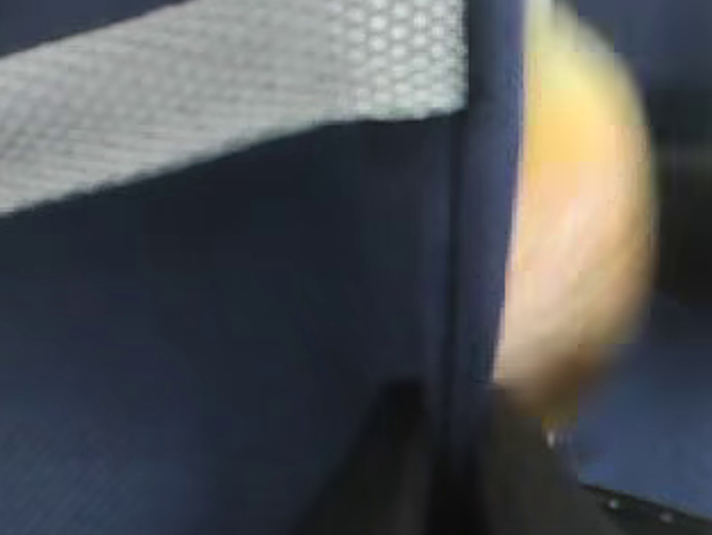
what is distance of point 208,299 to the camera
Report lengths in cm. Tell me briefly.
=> Looks like 13.0cm.
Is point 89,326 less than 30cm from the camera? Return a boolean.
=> True
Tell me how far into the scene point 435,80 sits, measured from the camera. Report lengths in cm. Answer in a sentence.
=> It's 10.4cm away.
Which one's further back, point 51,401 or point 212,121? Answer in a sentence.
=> Point 51,401 is deeper.
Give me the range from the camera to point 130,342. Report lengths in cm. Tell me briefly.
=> Maybe 13.2cm.
